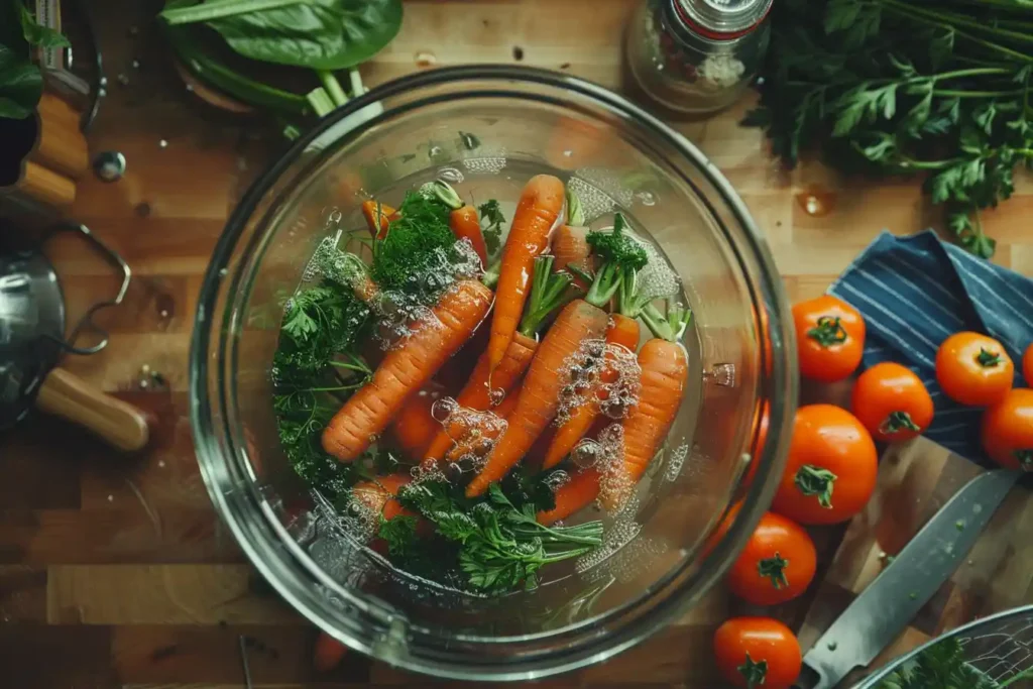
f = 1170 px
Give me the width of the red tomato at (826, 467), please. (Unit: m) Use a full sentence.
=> From the image, the width of the red tomato at (826, 467) is estimated at 0.075 m.
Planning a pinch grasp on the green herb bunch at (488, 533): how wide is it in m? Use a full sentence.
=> A gripper closing on the green herb bunch at (488, 533) needs an opening of about 0.064 m.
